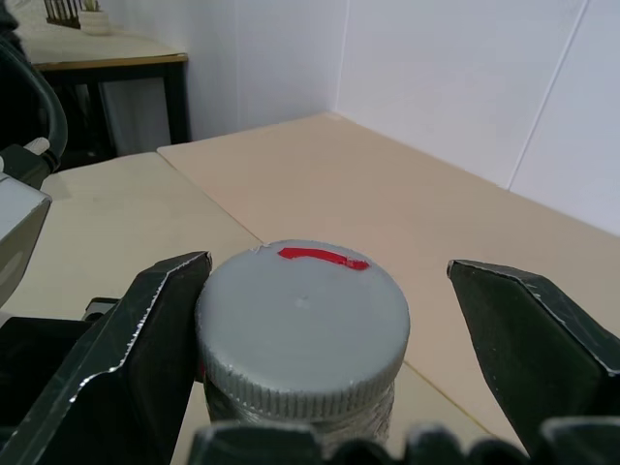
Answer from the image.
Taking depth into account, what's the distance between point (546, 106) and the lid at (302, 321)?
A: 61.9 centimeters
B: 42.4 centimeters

A

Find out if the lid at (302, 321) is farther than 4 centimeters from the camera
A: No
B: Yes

B

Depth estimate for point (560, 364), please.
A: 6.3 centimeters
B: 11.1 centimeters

A

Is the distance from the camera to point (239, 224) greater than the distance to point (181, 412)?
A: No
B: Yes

B

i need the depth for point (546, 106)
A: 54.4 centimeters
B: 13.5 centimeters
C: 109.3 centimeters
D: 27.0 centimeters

A

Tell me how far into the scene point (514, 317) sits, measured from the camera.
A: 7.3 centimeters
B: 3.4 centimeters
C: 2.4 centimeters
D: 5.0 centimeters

A

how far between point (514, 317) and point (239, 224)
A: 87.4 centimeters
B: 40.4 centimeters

B

